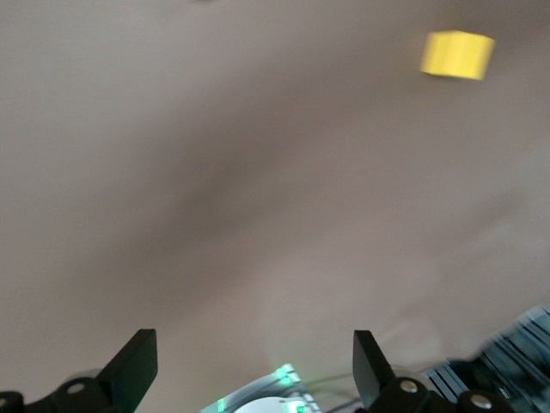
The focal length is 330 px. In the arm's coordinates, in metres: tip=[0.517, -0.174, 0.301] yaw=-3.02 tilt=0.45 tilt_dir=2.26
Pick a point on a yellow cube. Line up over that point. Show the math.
Yellow cube: at (455, 53)
Going straight down, the gripper lands at: (208, 156)
Offset right in the image ≈ 0.323 m
Offset up in the image ≈ 0.115 m
Image right, in the arm's axes = (cos(yaw), sin(yaw)) = (cos(-3.02), sin(-3.02)) = (-0.993, -0.121)
Image up, in the arm's axes = (-sin(yaw), cos(yaw)) = (0.121, -0.993)
Move = offset right × image right + offset up × image up = 0.323 × (-0.993, -0.121) + 0.115 × (0.121, -0.993) = (-0.307, -0.153) m
New position = tip + move = (0.517, -0.174) + (-0.307, -0.153) = (0.210, -0.327) m
Distance to move = √((-0.307)² + (-0.153)²) = 0.343 m
Lined up already (within 0.02 m)? 0.343 ≥ 0.02, so no
